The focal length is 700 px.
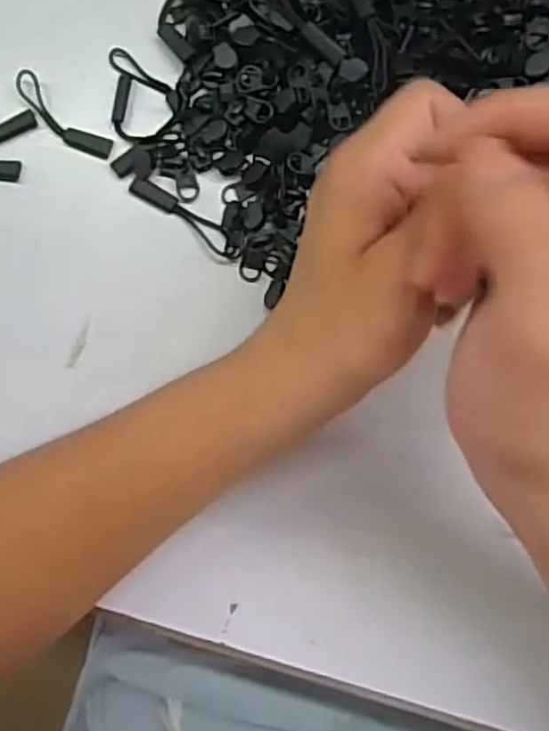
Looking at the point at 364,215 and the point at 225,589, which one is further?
the point at 225,589

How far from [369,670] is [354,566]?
4.2 centimetres

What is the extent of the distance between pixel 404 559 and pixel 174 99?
0.235 metres

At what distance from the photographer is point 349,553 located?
32.4 cm

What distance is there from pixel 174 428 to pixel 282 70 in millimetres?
169

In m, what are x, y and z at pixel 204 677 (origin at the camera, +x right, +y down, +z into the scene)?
(-0.042, 0.174, 0.429)

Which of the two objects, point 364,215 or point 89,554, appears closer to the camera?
point 364,215

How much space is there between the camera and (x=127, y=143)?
32.3 cm

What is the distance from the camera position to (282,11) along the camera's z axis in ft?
0.992

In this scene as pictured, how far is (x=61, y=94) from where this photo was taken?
323mm

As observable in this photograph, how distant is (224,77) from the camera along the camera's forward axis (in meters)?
0.312

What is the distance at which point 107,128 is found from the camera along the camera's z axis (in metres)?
0.322

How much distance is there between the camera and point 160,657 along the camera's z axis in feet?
1.472

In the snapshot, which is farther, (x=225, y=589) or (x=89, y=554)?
(x=225, y=589)

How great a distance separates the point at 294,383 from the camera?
0.239 metres

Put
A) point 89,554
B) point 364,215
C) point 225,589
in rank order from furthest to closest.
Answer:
1. point 225,589
2. point 89,554
3. point 364,215

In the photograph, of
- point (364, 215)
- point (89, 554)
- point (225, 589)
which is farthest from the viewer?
point (225, 589)

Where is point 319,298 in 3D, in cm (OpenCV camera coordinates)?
(1.4, -2.4, 23.1)

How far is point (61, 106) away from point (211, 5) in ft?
0.290

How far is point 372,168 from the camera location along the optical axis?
0.226 metres

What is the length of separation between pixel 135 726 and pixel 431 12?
0.396 metres

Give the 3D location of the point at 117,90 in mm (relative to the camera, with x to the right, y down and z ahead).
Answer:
(-77, -135, 320)

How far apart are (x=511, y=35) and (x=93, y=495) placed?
0.846 ft
